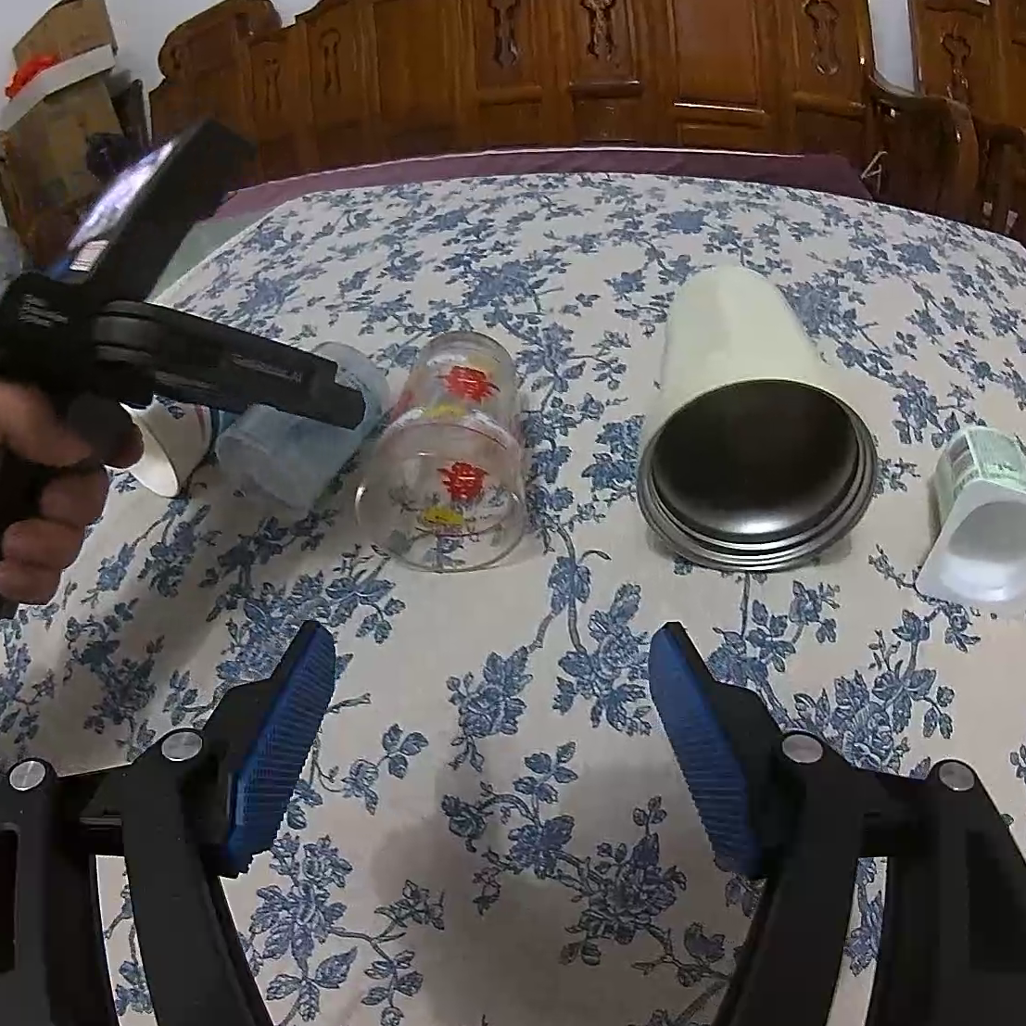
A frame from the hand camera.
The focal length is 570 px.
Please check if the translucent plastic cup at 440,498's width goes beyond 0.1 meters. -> no
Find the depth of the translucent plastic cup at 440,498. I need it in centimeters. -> 26.7 centimeters
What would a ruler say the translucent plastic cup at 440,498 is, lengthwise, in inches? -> 4.2 inches
